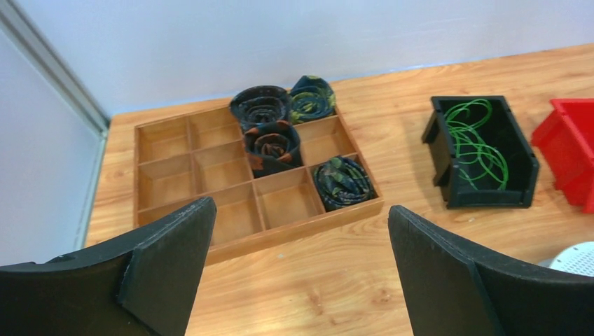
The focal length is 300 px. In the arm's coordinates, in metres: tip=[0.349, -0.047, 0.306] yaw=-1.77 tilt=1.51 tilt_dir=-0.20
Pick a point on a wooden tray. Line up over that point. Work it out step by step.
Wooden tray: pixel (210, 168)
Going straight down, the gripper lands at: (313, 322)
Gap right in the picture ≈ -0.176 m
Gap up in the picture ≈ 0.236 m
Picture right, in the arm's axes = (cos(yaw), sin(yaw)) = (cos(-1.77), sin(-1.77)) = (-0.198, -0.980)
Picture up, in the arm's axes = (-sin(yaw), cos(yaw)) = (0.980, -0.198)
Move = gap right × picture right + gap up × picture up = -0.176 × (-0.198, -0.980) + 0.236 × (0.980, -0.198) = (0.266, 0.126) m
Target = tip + move = (0.349, -0.047) + (0.266, 0.126) = (0.615, 0.079) m
Distance to move = √(0.266² + 0.126²) = 0.294 m
Lined up to begin with (within 0.02 m)? 0.294 ≥ 0.02, so no
